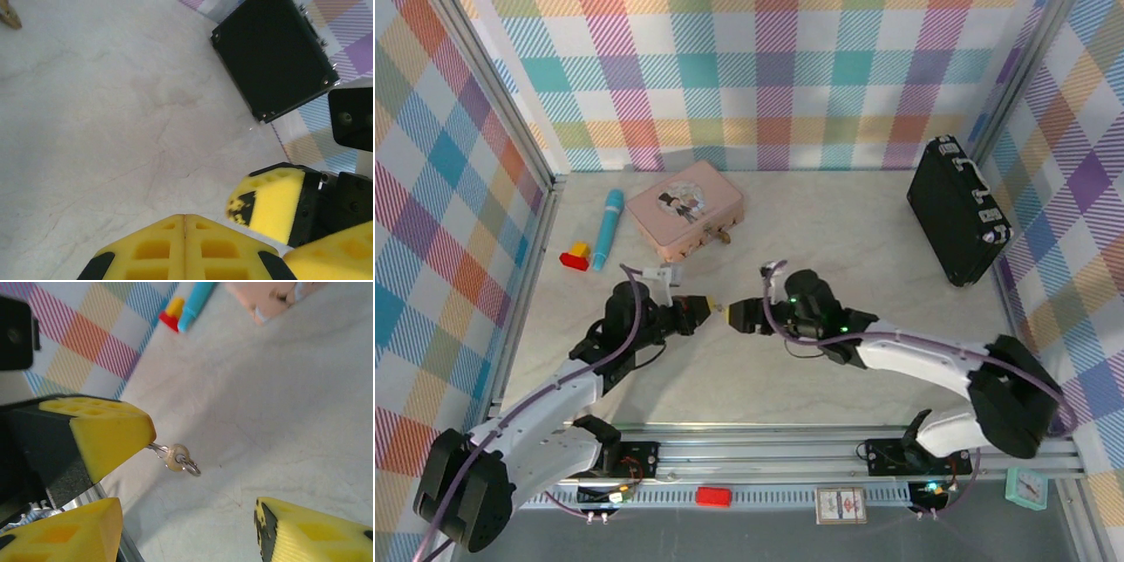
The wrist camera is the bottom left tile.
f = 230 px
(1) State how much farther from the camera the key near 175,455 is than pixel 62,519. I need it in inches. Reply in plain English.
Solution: About 2.0 in.
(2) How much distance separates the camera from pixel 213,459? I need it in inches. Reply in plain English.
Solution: 12.0 in, roughly.
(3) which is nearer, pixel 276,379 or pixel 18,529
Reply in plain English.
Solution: Should be pixel 18,529.
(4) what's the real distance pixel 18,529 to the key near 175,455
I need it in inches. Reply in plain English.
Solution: 2.9 in or so.
